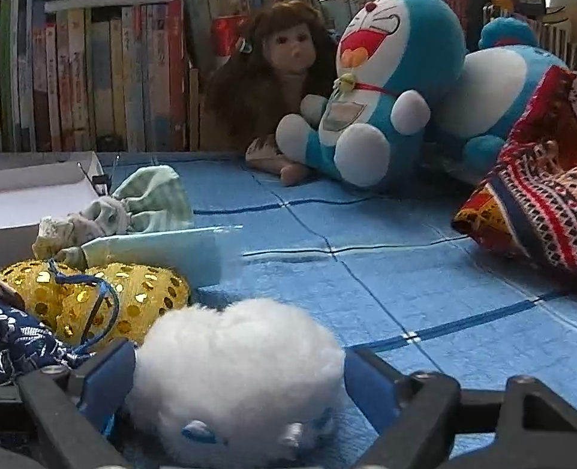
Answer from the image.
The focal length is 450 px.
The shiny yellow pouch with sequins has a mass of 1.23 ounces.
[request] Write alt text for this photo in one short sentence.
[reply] A gripper reaches around a fluffy white object on a blue cloth, with toys and a row of books in the background.
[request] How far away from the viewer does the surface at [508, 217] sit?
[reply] around 29.7 cm
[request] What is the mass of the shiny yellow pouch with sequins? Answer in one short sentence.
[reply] The shiny yellow pouch has a mass of 1.23 ounces.
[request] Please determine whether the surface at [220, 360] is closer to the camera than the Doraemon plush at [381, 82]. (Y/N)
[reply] Y
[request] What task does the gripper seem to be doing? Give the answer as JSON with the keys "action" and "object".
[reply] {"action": "grasping", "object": "fluffy white item"}
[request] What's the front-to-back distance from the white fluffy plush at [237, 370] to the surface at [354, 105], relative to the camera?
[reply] around 32.3 cm
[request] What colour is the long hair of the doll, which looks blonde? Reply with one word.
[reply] Brown
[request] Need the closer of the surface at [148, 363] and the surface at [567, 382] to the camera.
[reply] the surface at [148, 363]
